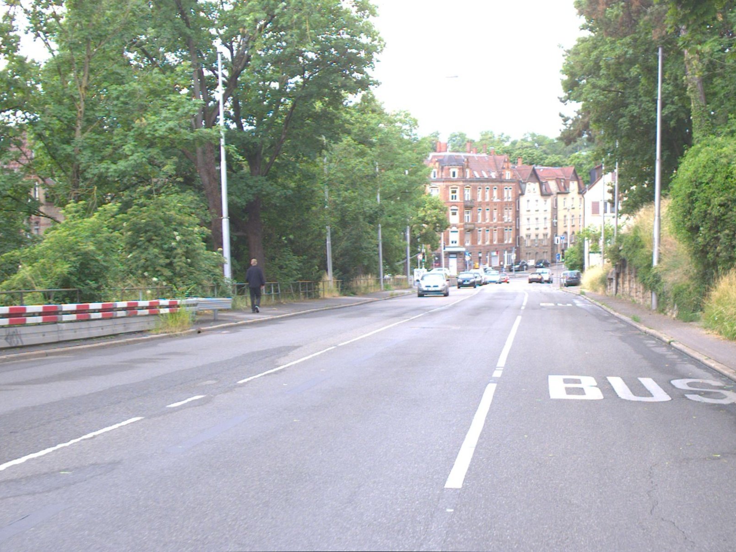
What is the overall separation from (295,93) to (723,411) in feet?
157

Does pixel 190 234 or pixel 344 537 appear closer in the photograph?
pixel 344 537

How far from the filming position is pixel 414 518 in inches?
375

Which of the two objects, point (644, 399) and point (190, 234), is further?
point (190, 234)

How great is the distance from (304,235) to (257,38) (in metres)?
11.2

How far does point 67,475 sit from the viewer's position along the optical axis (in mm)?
11107

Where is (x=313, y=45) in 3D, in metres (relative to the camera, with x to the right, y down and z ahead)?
(-2.10, -8.83, 60.60)

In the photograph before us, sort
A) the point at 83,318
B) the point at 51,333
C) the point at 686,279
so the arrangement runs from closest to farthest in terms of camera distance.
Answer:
1. the point at 51,333
2. the point at 83,318
3. the point at 686,279

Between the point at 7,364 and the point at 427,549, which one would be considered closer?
the point at 427,549

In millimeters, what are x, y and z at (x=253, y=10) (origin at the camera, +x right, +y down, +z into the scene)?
(-4790, -11030, 65891)

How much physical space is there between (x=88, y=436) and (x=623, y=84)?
197 ft

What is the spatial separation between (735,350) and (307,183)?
41017mm

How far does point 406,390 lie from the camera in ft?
63.6

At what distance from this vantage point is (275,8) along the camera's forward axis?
5468 cm

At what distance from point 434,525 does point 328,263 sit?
228 feet

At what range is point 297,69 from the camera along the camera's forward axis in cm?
6314

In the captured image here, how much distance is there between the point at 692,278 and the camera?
46.3 m

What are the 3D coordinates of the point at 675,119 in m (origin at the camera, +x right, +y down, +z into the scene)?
(13.97, -7.06, 71.73)

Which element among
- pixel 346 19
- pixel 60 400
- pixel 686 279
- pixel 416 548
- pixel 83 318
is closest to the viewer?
pixel 416 548

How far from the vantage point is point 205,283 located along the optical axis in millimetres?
47228

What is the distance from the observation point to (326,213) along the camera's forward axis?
247ft

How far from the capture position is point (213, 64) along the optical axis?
57.3 meters

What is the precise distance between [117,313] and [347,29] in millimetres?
31706
